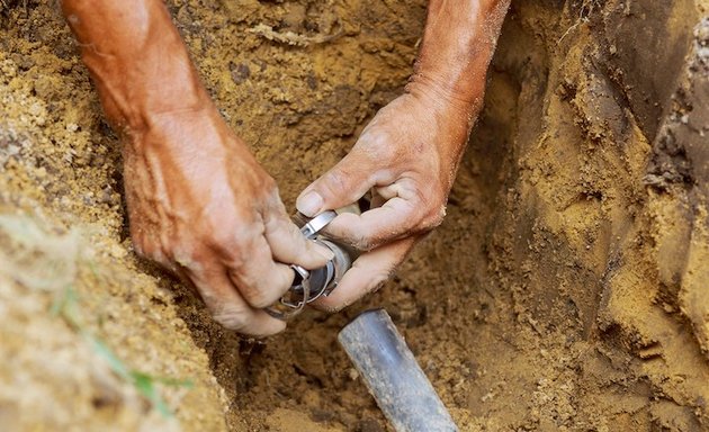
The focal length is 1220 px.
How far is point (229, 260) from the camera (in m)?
0.659
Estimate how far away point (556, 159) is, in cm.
81.3
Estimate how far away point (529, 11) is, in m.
0.850
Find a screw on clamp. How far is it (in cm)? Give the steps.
Pixel: (315, 277)
Edges: (287, 318), (337, 214)
Size in the image = √((337 - 287)² + (318 - 214)²) = 115 px
True size ≈ 6.8 cm
Distance from the camera = focal length × true size / size in the image = 1220 × 6.8 / 115 = 72.1 cm
